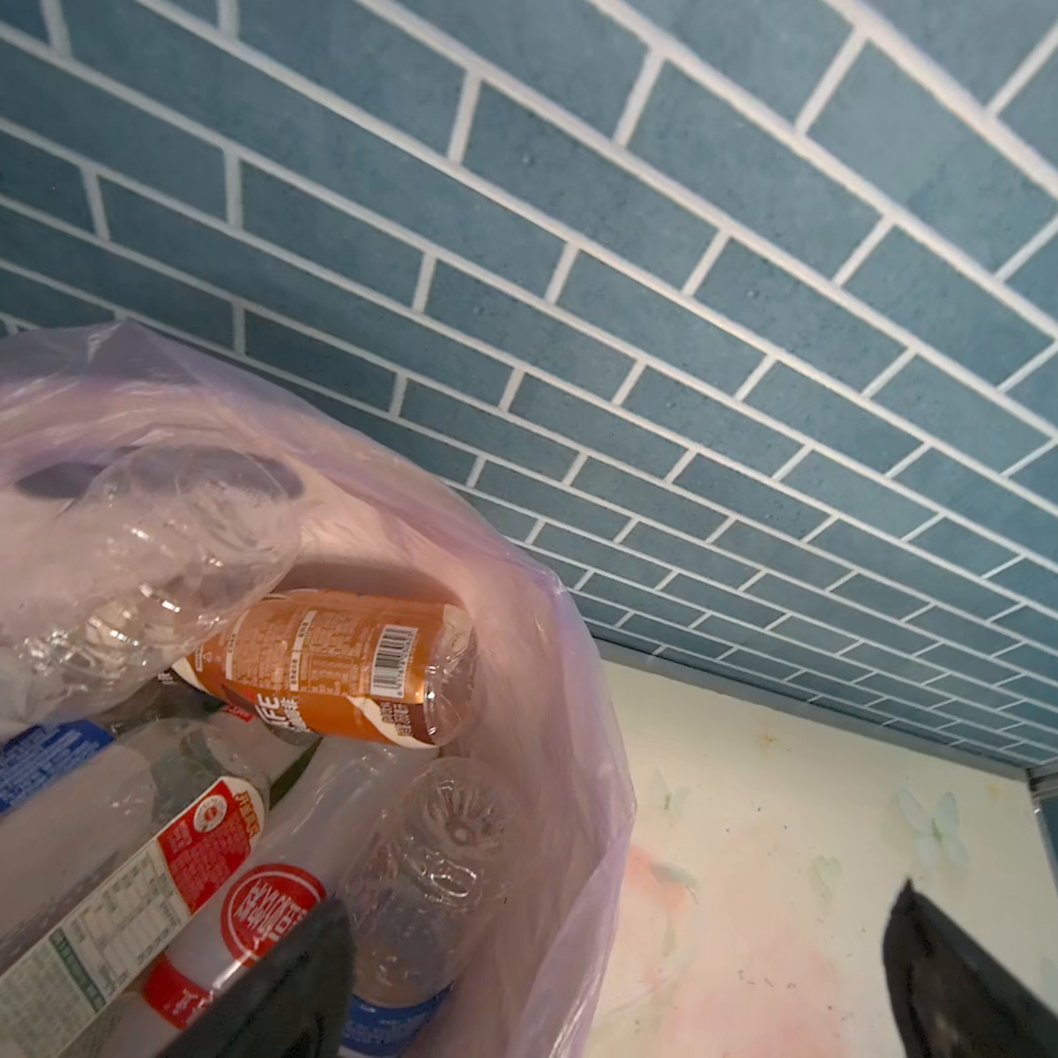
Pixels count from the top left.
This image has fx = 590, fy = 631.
### Say the depth of the blue-labelled bottle at (31, 761).
9.2 inches

### How far is the plastic bottles at (434, 843) from the blue-labelled bottle at (31, 761)?
6.3 inches

### From where this photo was taken, how far away is the brown-labelled bottle at (332, 659)?
9.2 inches

### The red label — depth?
9.1 inches

